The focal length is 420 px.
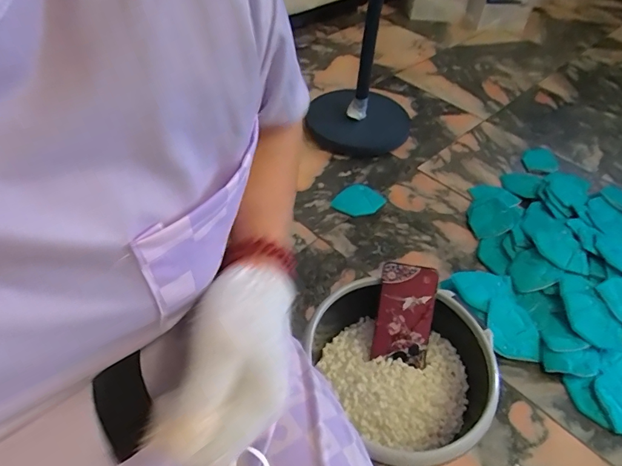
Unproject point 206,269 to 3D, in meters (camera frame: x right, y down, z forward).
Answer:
(-0.063, 0.022, 0.256)

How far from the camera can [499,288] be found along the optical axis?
2.903 feet

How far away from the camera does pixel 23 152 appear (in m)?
0.167

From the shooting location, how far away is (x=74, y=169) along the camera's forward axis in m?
0.176

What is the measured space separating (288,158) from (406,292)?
0.304 m

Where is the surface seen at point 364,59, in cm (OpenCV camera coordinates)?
(15.5, -49.3, 117.8)

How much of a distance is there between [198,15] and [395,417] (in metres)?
0.509

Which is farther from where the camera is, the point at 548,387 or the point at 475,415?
the point at 548,387

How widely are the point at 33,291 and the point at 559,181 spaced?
49.70 inches

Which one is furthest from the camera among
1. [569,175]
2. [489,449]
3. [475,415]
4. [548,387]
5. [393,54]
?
[393,54]

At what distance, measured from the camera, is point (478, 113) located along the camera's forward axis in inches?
55.51

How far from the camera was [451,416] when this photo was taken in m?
0.545

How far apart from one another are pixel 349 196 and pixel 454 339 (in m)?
0.587

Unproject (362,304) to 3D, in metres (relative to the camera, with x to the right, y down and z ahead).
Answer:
(0.077, 0.105, 0.610)

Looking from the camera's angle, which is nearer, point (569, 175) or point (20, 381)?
point (20, 381)

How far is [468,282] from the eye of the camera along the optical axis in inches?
35.27

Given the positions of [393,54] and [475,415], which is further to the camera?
[393,54]

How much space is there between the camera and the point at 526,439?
0.707 m

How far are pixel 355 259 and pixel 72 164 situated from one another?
81.6cm

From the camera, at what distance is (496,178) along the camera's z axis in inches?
46.19

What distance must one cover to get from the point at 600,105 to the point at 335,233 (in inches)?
47.32

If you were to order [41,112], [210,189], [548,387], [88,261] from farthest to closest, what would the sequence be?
[548,387] → [210,189] → [88,261] → [41,112]

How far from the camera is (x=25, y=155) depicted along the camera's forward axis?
167 mm
